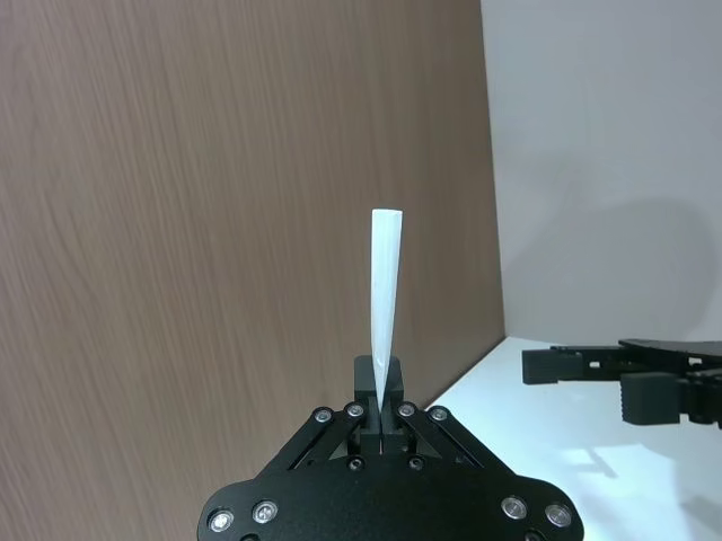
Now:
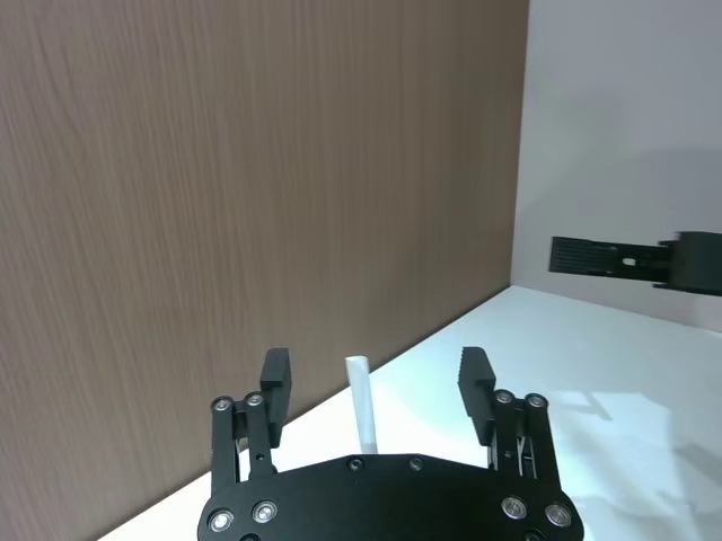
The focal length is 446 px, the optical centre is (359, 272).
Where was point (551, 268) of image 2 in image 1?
[526, 379]
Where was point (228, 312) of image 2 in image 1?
[235, 416]
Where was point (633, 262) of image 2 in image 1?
[598, 364]
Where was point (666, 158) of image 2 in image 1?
[633, 211]
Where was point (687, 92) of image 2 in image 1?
[642, 152]
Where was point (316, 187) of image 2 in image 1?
[308, 284]
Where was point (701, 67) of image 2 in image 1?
[649, 130]
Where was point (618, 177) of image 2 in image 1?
[592, 230]
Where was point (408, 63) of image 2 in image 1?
[382, 157]
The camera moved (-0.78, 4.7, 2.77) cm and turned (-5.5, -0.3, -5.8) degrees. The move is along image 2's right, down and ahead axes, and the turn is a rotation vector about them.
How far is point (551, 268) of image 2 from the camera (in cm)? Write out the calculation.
Match in image 1: (526, 379)
Lens distortion: small
Corrected for the turn = (526, 379) rotated by (5.5, 0.3, 5.8) degrees = (516, 351)
Shift in y = 351 - 268 = 83 px
Pixels from centre = 351 - 272 = 79 px
Depth = (focal length * move down - pixels from centre * move ahead) / shift = (446 * 4.7 - 79 * 2.77) / 83 = (2096.2 - 218.83) / 83 = 1877.37 / 83 = 22.6 cm
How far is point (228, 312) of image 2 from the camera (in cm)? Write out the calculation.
Match in image 1: (235, 416)
Lens distortion: small
Corrected for the turn = (235, 416) rotated by (5.5, 0.3, 5.8) degrees = (229, 357)
Shift in y = 357 - 312 = 45 px
Pixels from centre = 357 - 272 = 85 px
Depth = (focal length * move down - pixels from centre * move ahead) / shift = (446 * 4.7 - 85 * 2.77) / 45 = (2096.2 - 235.45) / 45 = 1860.75 / 45 = 41.4 cm
